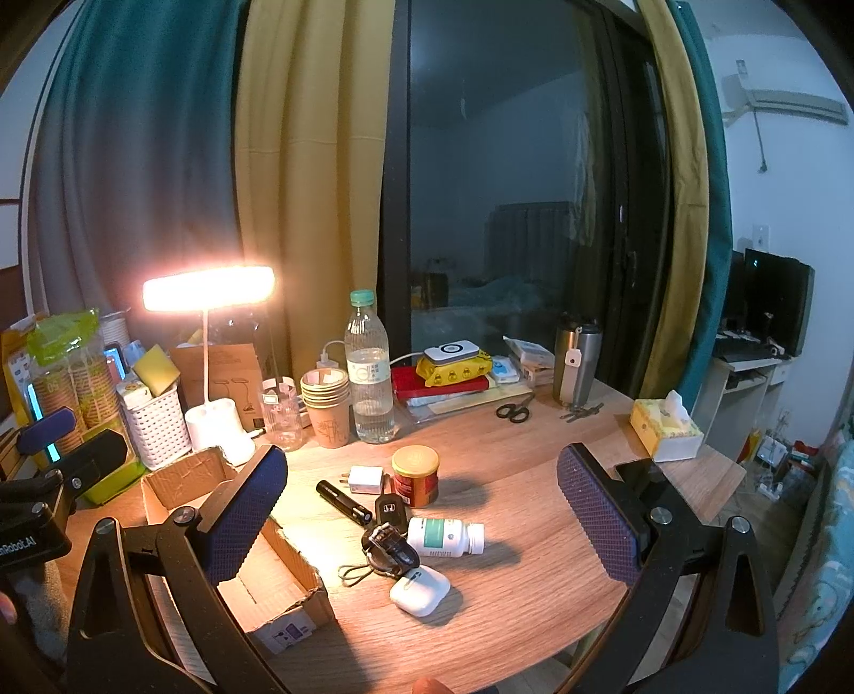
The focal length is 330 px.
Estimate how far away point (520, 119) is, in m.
0.775
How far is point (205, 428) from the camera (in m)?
0.417
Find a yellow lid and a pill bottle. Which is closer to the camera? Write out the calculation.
Yellow lid: pixel (413, 461), depth: about 37.2 cm
Pill bottle: pixel (431, 536), depth: about 28.6 cm
Depths: 28.6 < 37.2
Answer: pill bottle
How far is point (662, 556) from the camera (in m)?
0.047
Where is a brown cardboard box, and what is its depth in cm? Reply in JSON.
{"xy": [235, 372], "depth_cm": 47.4}
